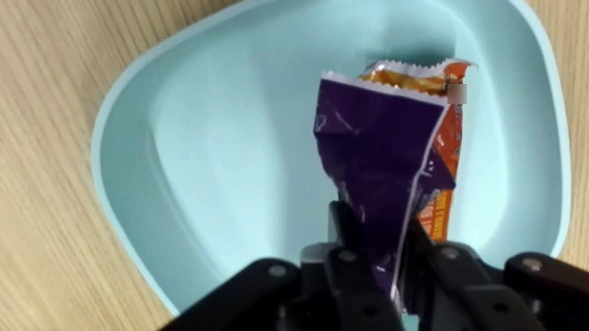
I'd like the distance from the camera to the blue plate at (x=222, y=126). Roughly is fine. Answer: 22 cm
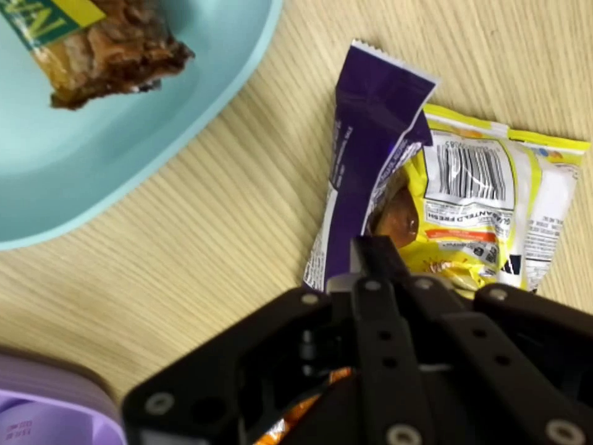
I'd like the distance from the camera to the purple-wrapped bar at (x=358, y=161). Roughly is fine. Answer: 19 cm
